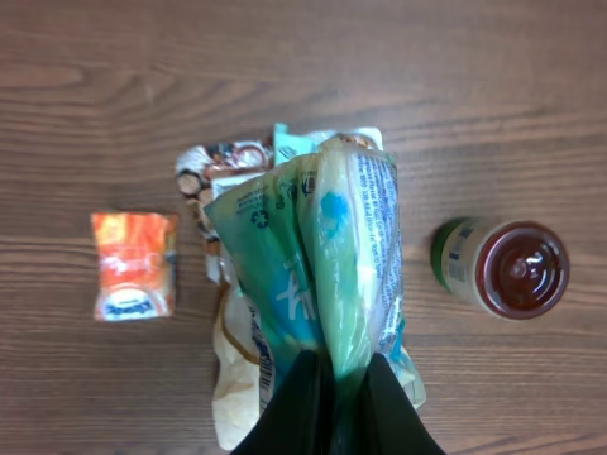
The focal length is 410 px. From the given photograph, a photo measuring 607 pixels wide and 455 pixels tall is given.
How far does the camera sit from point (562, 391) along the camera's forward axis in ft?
1.111

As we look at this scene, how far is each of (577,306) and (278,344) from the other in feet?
1.121

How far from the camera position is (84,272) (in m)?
0.315

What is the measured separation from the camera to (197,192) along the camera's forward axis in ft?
0.964

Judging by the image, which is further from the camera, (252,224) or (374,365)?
(252,224)

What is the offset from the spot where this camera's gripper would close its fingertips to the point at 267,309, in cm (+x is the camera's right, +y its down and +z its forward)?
(-1.6, -1.4, 0.7)

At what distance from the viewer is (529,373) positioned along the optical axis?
33.6 cm

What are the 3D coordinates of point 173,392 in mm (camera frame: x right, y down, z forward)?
(-98, 126, 321)

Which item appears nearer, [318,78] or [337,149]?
[337,149]

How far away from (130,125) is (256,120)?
9.1cm

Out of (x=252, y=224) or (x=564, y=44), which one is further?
(x=564, y=44)

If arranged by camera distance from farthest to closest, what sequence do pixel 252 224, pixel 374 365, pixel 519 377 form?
pixel 519 377
pixel 252 224
pixel 374 365

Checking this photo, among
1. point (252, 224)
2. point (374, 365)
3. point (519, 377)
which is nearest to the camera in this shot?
point (374, 365)

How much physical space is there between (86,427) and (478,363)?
0.312 m

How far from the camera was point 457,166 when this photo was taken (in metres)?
0.325

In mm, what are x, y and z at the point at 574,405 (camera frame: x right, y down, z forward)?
(240, 157, 340)

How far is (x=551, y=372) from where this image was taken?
0.337m

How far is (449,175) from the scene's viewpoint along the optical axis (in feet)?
1.068

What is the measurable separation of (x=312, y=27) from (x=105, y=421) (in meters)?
0.338

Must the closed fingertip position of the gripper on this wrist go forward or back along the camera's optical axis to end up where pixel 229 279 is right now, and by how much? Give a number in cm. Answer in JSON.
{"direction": "forward", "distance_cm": 20.3}

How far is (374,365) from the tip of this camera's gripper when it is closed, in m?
0.015

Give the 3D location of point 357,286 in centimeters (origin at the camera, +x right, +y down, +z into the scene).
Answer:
(1.2, 1.3, 8.7)

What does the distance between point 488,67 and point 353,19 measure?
0.117 m

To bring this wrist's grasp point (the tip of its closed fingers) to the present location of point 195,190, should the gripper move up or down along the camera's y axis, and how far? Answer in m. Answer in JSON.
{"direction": "up", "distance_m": 0.060}

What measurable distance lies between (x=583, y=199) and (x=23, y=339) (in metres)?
0.457

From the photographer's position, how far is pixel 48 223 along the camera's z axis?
1.027 ft

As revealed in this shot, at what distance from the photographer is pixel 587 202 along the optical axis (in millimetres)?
332
